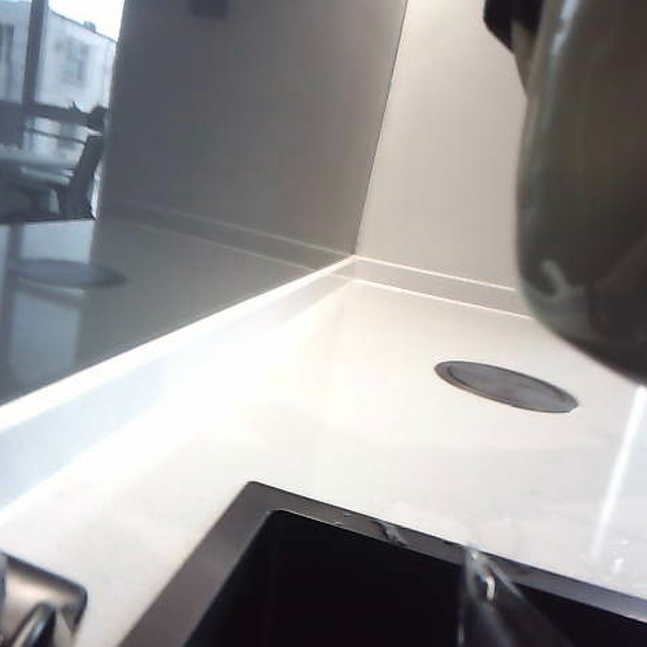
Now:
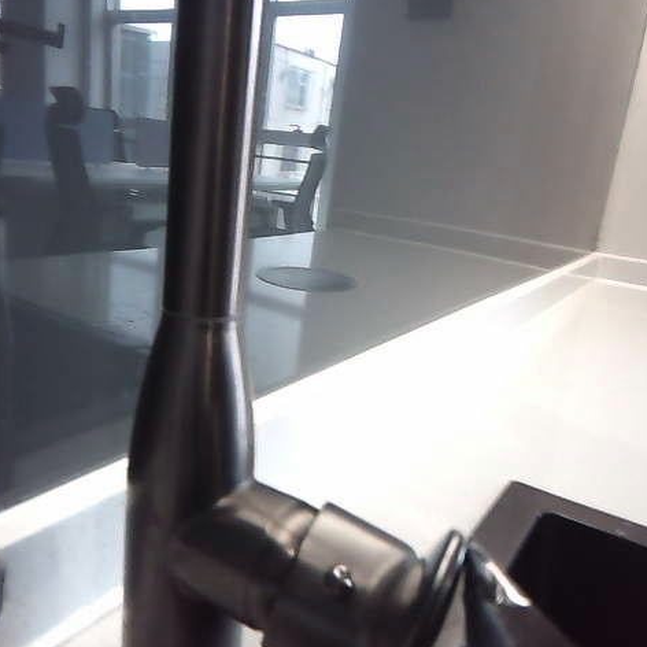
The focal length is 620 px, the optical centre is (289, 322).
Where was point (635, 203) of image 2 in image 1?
[388, 211]
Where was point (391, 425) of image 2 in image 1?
[140, 432]
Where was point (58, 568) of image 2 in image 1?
out of view
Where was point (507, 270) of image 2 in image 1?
[271, 272]
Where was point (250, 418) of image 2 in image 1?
out of view
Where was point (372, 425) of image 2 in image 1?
[119, 434]
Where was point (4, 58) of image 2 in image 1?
out of view
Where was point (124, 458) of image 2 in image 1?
out of view
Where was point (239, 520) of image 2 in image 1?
out of view
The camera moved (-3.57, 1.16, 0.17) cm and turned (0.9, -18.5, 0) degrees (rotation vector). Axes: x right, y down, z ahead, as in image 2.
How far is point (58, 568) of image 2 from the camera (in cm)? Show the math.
Match in image 1: out of view, so can't triangulate
Depth: about 24.1 cm
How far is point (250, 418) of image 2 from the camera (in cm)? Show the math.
Match in image 1: out of view, so can't triangulate
Depth: about 20.1 cm
